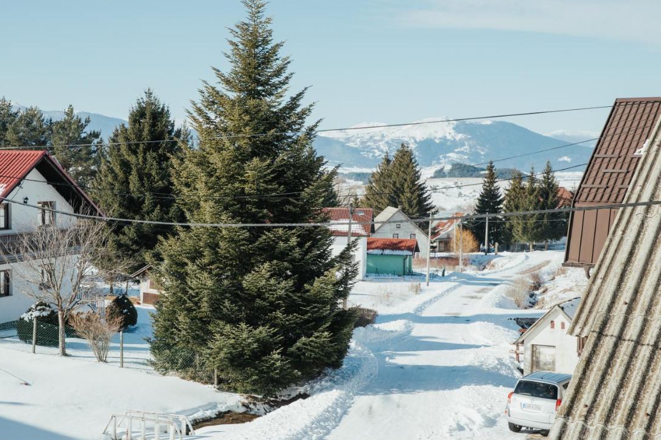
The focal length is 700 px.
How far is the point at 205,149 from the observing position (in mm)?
24512

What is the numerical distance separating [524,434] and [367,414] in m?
4.72

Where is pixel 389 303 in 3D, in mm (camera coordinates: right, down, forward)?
(4164, 5946, 49418)

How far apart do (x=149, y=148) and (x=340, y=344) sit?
68.6 ft

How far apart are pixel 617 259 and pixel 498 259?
76906 millimetres

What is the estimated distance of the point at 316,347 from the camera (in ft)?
75.7

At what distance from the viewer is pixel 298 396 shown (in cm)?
2418

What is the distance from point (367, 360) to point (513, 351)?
8.14 meters

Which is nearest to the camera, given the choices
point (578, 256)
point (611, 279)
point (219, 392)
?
point (611, 279)

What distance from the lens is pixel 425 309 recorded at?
4785cm

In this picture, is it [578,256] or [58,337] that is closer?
[578,256]

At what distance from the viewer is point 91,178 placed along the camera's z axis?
59590mm

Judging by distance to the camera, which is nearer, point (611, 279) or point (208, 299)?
point (611, 279)

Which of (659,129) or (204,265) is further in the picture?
(204,265)

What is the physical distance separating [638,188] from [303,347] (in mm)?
18503

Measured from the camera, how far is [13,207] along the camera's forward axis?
32.2 metres

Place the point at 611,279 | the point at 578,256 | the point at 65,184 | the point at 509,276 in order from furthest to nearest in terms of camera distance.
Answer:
the point at 509,276, the point at 65,184, the point at 578,256, the point at 611,279

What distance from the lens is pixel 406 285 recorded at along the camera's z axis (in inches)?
2290

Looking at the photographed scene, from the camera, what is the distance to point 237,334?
22362 millimetres

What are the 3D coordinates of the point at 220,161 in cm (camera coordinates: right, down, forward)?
(-375, -200, 2381)

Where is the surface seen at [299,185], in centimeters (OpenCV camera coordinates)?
(-108, -122, 2473)

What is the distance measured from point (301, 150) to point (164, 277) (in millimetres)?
6710

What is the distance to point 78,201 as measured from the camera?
36617 millimetres
